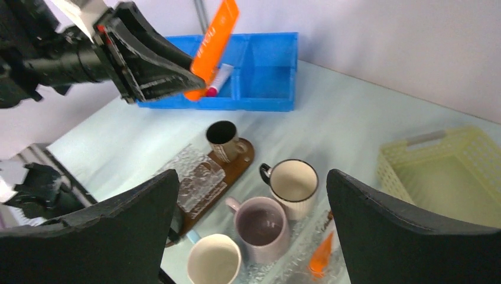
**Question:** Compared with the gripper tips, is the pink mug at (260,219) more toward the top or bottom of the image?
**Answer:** The pink mug at (260,219) is closer to the bottom edge than the gripper tips.

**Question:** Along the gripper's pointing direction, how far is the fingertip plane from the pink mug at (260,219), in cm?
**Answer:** Around 12.0 centimeters to go.

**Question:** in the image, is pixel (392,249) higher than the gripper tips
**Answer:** No.

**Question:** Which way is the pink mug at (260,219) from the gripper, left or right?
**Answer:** The answer is right.

